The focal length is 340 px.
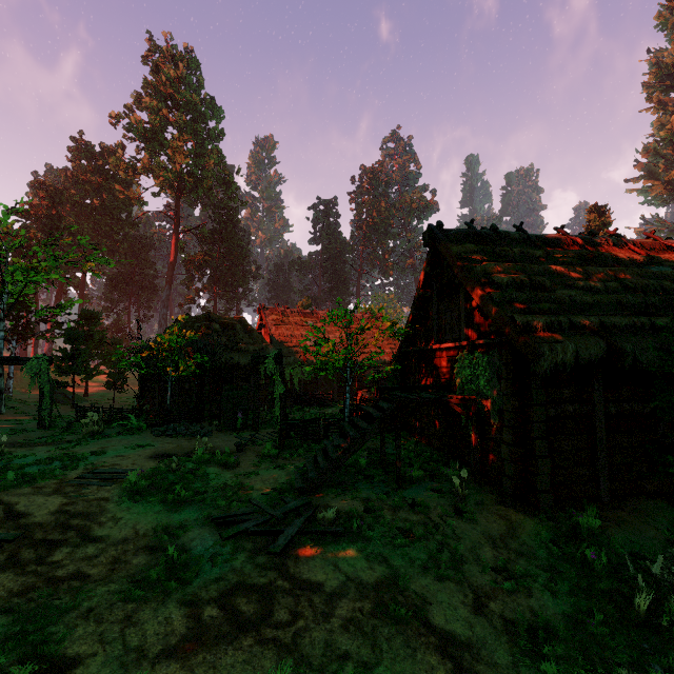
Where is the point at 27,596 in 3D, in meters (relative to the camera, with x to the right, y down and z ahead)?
(-4.39, 3.68, 4.78)

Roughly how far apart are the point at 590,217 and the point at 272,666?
183 ft

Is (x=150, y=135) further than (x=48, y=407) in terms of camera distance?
Yes

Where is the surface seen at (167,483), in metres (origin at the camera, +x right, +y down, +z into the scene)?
(-4.26, 3.70, 8.48)

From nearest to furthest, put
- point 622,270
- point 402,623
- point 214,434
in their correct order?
point 402,623 < point 622,270 < point 214,434

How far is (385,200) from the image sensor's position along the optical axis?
71.3 meters

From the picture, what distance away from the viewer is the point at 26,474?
937 cm

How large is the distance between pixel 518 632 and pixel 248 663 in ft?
12.1

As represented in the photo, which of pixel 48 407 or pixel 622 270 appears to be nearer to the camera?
pixel 622 270

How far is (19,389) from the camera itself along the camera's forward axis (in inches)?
1390

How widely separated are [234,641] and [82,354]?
28.6 meters

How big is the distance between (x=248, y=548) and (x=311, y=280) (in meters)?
70.9

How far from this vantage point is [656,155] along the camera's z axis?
63312mm

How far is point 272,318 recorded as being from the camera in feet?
91.5

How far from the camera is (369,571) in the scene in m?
5.52

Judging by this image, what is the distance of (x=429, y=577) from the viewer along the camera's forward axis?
5.50 m

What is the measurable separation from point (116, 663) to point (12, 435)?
16.9 metres

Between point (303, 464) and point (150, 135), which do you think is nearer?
point (303, 464)

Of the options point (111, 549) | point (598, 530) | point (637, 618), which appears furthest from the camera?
point (598, 530)

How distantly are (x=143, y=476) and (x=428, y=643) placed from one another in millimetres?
7422

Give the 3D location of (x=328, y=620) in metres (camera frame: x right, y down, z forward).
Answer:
(-0.12, 3.80, 4.52)

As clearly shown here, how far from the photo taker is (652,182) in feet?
210

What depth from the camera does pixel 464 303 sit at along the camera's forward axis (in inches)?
423
